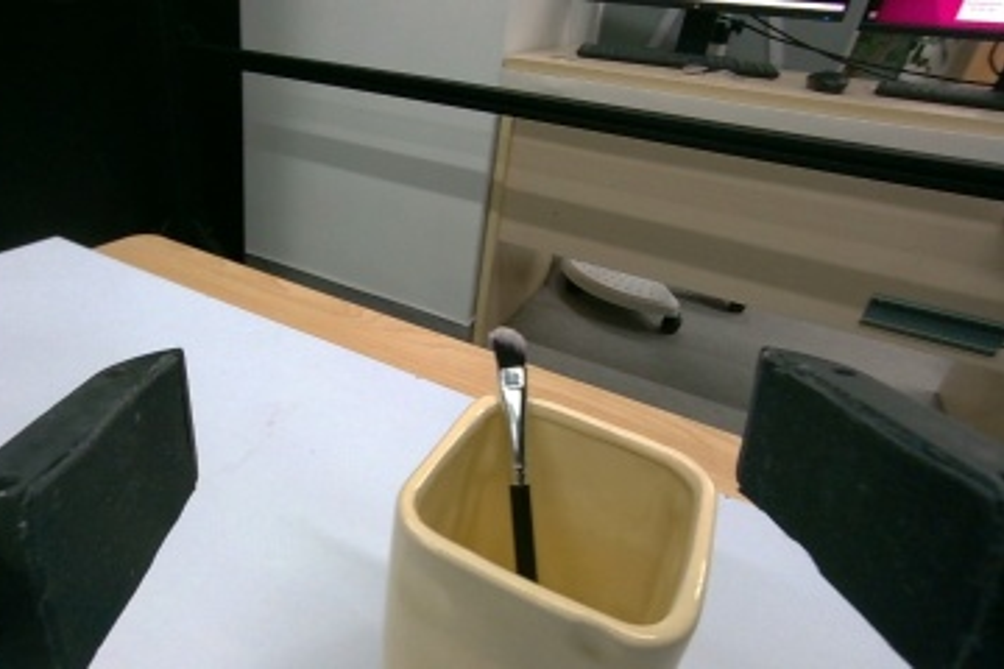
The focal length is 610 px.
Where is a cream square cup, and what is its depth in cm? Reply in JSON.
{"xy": [623, 497], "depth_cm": 21.0}
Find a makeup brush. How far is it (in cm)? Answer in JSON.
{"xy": [508, 341], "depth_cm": 21.3}
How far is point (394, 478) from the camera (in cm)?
33.2
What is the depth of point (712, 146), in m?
0.89
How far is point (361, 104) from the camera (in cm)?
151.8
